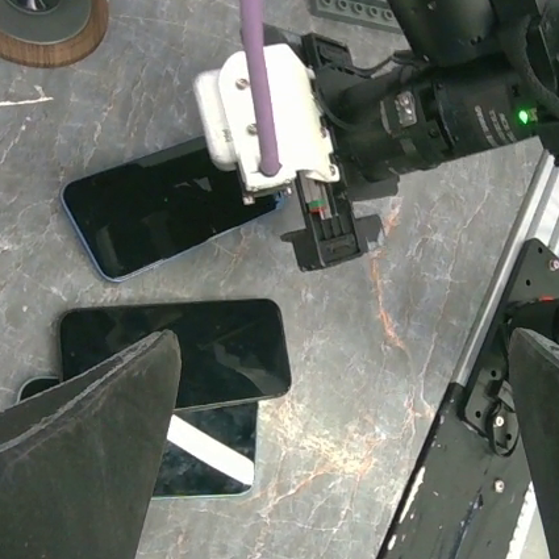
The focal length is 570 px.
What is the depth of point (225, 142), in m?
0.248
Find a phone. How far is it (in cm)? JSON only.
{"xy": [157, 204], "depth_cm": 38.4}
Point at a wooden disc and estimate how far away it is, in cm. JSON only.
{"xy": [40, 55], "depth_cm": 36.3}
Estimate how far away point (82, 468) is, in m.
0.094
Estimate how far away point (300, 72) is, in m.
0.269
